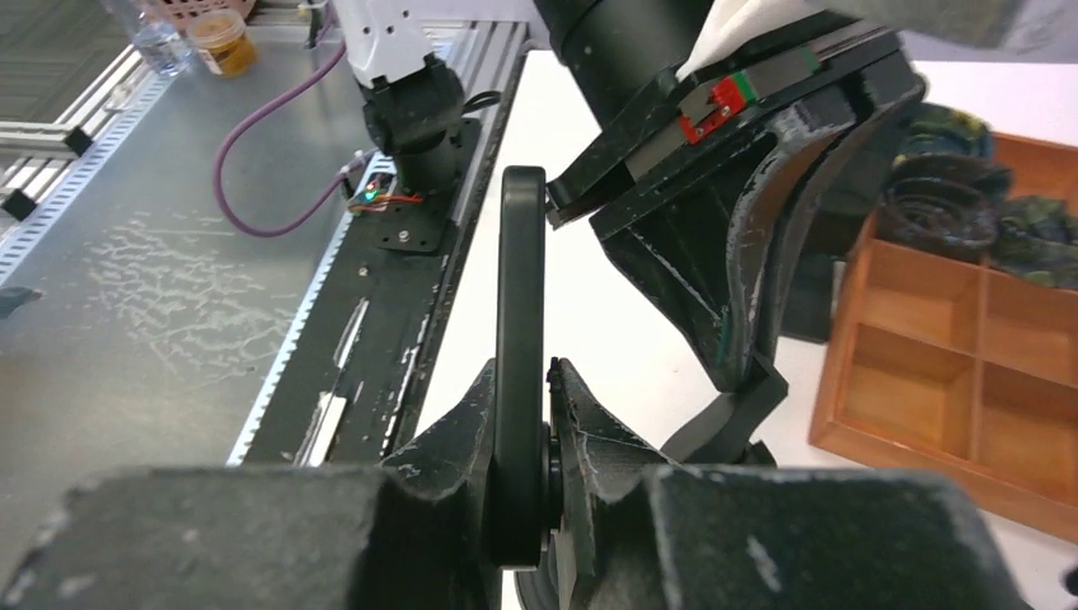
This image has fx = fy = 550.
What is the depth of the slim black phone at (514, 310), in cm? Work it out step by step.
True size ≈ 6.7 cm
Edge pixels: (514, 167), (514, 568)
Size in pixels = 568 - 167 = 401 px
Distance from the camera = focal length × true size / size in pixels = 550 × 6.7 / 401 = 9.2 cm
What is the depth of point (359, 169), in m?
0.617
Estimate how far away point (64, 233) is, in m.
0.604
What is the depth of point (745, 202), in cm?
14.4
